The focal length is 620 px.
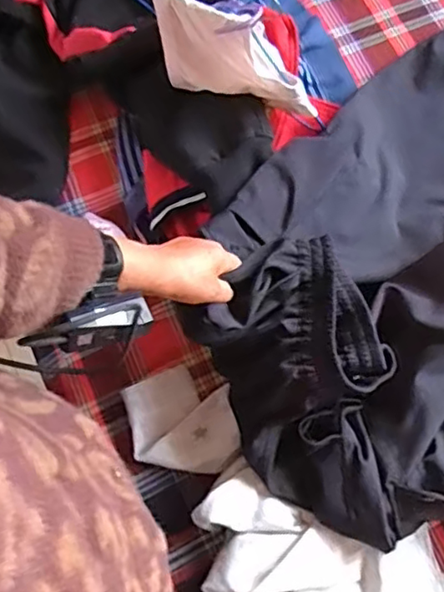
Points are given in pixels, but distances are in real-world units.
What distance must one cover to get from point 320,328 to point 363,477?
5.95 inches

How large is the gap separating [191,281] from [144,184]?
0.790ft

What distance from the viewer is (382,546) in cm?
61.7

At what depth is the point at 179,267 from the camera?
1.800 ft

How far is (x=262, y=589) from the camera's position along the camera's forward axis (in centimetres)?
62.5

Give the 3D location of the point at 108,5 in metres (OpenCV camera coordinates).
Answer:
(-0.152, -0.389, 0.803)

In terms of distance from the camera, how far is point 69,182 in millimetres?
779

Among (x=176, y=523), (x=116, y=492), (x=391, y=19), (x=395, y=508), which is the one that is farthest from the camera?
(x=391, y=19)

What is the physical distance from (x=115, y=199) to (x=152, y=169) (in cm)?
7.3

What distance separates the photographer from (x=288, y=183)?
0.688 m

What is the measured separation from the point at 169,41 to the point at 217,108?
0.304ft

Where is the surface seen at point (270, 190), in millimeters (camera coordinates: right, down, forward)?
(54, -118, 680)

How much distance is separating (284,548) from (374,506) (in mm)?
102

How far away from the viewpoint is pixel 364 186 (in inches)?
28.35

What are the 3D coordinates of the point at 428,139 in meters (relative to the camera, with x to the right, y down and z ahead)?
(0.266, -0.202, 0.766)

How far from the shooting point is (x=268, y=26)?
0.774m

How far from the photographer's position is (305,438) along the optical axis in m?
0.639

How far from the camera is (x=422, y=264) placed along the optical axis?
0.709 metres

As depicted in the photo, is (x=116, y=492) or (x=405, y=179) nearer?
(x=116, y=492)

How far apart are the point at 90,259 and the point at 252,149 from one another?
0.296 metres

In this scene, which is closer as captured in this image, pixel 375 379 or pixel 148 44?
pixel 375 379

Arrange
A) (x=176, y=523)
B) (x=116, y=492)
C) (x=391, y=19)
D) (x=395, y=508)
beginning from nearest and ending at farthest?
(x=116, y=492)
(x=395, y=508)
(x=176, y=523)
(x=391, y=19)

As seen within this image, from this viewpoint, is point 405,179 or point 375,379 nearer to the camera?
point 375,379
